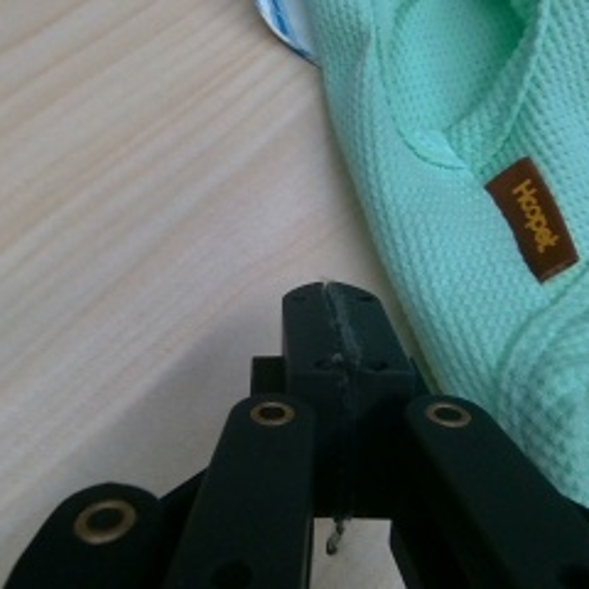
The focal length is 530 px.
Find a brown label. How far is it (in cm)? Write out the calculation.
Pixel: (519, 190)
Opposite edges: (507, 169), (560, 269)
Apparent span = sqrt((560 - 507)**2 + (269 - 169)**2) = 113 px
Physical span ~ 3.1 cm
Depth = focal length * physical span / apparent span = 530 * 3.1 / 113 = 14.5 cm
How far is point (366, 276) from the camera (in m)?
0.138
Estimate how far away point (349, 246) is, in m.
0.140
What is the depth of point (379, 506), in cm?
7.6
